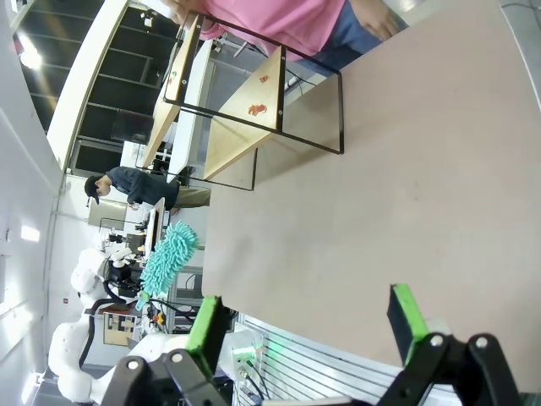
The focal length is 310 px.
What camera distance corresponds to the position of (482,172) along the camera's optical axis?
1.089 feet

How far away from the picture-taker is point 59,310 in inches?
150.91

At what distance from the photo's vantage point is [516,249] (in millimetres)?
273

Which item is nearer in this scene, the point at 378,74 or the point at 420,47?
the point at 420,47

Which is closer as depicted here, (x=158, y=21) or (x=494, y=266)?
(x=494, y=266)

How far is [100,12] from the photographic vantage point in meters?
3.47

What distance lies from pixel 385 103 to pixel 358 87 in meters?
0.10

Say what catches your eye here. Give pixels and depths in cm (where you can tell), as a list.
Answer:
- shelf [241,127]
- bench [379,169]: 51.7 cm

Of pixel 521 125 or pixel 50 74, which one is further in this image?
pixel 50 74

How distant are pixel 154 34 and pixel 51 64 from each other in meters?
1.65

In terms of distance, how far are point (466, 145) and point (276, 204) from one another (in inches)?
22.16

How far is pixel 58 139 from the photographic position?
351.2cm

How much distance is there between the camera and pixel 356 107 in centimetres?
59.8

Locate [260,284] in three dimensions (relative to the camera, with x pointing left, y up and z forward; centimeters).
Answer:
(1.0, -21.0, 86.1)

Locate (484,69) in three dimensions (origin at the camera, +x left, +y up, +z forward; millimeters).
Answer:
(-318, 204, 327)

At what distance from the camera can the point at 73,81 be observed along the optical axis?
346.7cm

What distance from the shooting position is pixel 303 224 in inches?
28.42

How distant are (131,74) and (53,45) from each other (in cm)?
139.9
